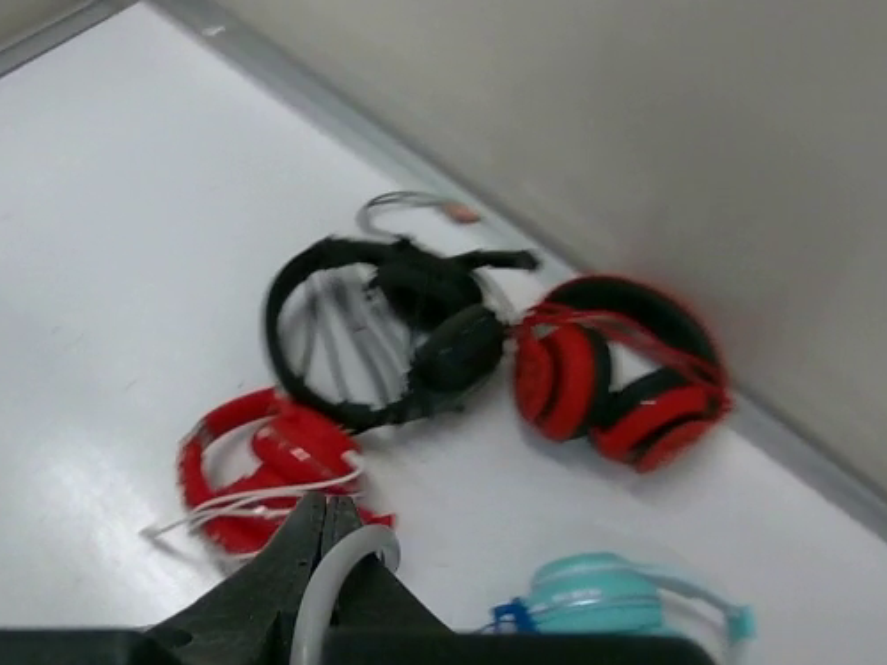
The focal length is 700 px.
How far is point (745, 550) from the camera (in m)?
0.523
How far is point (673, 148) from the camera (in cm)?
49.3
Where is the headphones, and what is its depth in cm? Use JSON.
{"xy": [641, 424], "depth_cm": 48.4}
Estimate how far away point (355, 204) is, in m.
0.649
